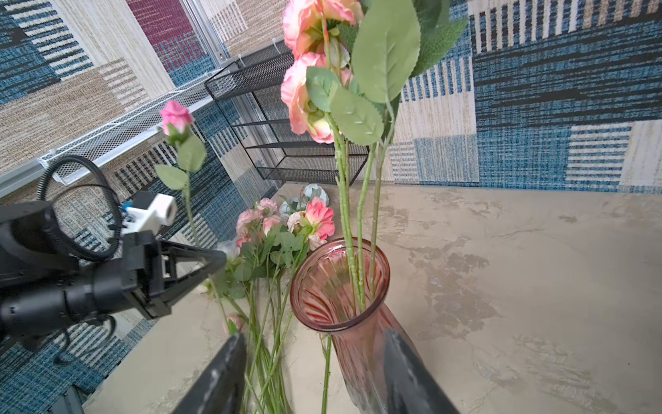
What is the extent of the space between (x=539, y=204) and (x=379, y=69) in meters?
0.483

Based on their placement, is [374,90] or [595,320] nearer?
[374,90]

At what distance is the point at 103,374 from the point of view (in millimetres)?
624

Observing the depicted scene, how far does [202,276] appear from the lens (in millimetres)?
321

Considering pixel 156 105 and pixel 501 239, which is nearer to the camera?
pixel 501 239

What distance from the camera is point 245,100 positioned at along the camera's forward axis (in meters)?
0.808

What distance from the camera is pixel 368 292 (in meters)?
0.283

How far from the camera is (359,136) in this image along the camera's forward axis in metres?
0.210

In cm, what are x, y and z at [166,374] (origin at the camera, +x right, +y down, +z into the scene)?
(-31.8, 30.2, 51.3)

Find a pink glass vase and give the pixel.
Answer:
(344,287)

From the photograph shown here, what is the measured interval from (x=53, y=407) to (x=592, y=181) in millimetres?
1145

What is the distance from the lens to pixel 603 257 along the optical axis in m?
0.412

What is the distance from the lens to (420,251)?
52.5 cm

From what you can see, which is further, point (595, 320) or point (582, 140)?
point (582, 140)

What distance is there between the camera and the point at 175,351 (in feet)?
1.797

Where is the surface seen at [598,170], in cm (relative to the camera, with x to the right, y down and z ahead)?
(46.5, -6.2, 50.0)

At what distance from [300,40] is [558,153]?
1.719 feet

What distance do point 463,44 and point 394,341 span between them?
0.543 metres
